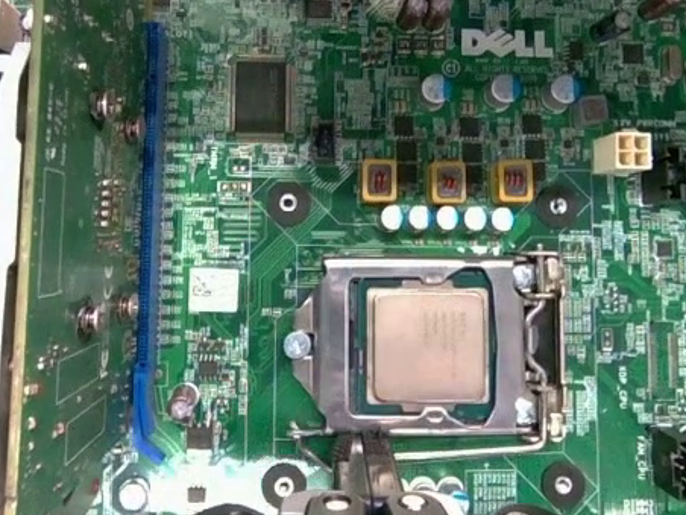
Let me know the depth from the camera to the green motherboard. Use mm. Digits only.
165
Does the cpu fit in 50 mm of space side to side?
yes
